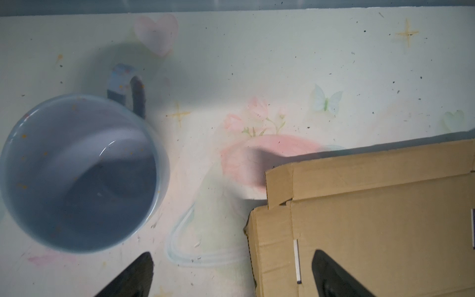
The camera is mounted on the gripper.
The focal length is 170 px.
Prompt: Can you confirm the cardboard at <380, 208> lies to the right of the end effector? Return JSON.
Response: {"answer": true}

Prompt: How far ahead along the tool axis is the cardboard at <380, 208> from the TCP, in millimeters? Roughly is fine. Return JSON.
Response: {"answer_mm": 117}

